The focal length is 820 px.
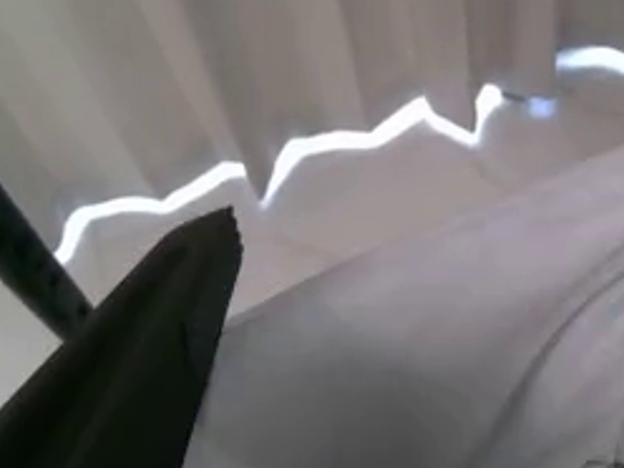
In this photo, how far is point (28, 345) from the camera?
1491mm

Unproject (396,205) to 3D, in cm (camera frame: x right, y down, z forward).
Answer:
(16.1, -5.3, 152.0)

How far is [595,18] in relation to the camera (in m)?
1.524

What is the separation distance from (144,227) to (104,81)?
0.297m

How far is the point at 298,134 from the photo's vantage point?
159.9 centimetres

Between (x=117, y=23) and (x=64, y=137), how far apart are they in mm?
250

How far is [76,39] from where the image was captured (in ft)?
4.327

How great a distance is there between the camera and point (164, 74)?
4.639ft

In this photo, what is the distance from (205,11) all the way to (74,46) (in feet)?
0.656

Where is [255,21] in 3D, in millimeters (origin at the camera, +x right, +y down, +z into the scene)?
(-82, -342, 1369)

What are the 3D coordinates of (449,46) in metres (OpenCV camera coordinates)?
(0.247, -0.334, 1.448)

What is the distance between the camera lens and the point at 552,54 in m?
1.486

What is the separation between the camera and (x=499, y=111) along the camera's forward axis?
1.600 meters

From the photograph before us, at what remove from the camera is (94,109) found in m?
1.430

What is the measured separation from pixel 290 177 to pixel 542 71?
1.717 feet

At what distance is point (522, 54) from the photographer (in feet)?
4.950
